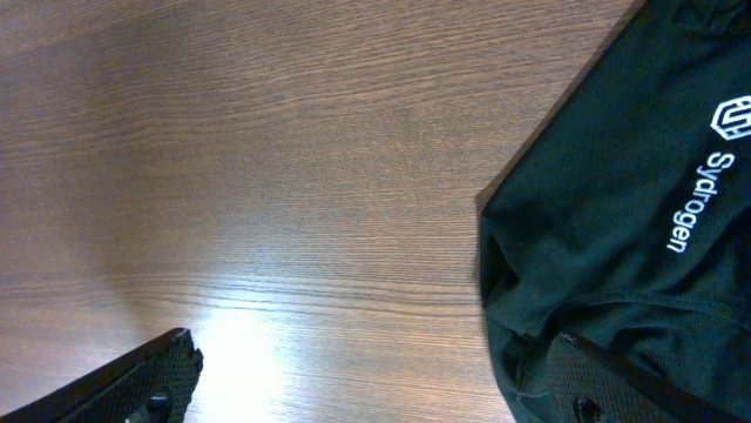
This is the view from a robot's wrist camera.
<question>Where does the black garment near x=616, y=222 sit laterally compared with the fingertips? A rough figure will do. Answer in a sentence.</question>
<answer>The off-center distance of the black garment from the gripper centerline is 16 cm right.</answer>
<question>From the gripper's perspective, how far above or below its aim is the small white logo near x=731, y=122? A rough figure will do. Answer in a sentence.</question>
<answer>The tool-frame vertical offset from the gripper line to the small white logo near x=731, y=122 comes out to 3 cm up.</answer>
<question>how far till the fingertips are even with the small white logo near x=731, y=122
A rough figure will do. Answer in a sentence.</question>
<answer>For the fingertips to be even with the small white logo near x=731, y=122, the arm must advance 15 cm.</answer>
<question>The small white logo near x=731, y=122, relative to the gripper: left side or right side? Answer in a sentence.</question>
<answer>With respect to the fingers, the small white logo near x=731, y=122 is located on the right.</answer>
<question>For this image, determine the depth of the black garment. A rough figure will do. Answer in a sentence.</question>
<answer>Along the camera's viewing axis, the black garment is 25 cm out.</answer>
